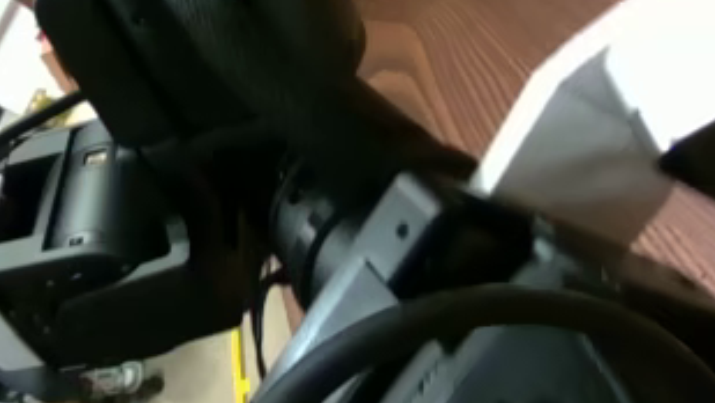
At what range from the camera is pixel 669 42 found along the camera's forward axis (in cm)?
14.4

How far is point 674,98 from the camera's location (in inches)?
5.47

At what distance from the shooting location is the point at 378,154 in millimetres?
189

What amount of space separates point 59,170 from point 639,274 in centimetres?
15.9

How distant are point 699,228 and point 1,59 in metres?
2.31

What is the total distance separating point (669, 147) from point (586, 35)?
33 mm

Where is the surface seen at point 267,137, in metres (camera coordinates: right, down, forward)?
(-0.024, -0.016, 0.193)

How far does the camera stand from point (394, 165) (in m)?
0.19

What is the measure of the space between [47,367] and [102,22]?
121 mm

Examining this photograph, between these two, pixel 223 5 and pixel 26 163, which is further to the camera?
pixel 26 163

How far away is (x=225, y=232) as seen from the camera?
21.2cm

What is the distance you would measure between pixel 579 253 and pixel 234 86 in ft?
0.28

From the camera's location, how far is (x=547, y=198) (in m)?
0.17

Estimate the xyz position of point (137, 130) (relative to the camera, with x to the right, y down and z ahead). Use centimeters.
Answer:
(-5.8, -1.9, 19.0)

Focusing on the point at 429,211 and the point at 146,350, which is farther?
the point at 146,350

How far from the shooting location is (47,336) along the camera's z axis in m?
0.22

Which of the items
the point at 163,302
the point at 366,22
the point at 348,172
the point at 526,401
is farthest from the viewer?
the point at 366,22

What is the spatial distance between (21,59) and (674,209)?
215.3 centimetres

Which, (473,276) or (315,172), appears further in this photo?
(315,172)

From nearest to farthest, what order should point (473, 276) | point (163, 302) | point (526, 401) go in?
1. point (526, 401)
2. point (473, 276)
3. point (163, 302)

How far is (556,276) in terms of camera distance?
12.8 centimetres

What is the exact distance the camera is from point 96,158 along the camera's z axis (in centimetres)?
21.8

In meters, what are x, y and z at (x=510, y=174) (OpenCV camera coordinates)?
(0.031, -0.006, 0.166)
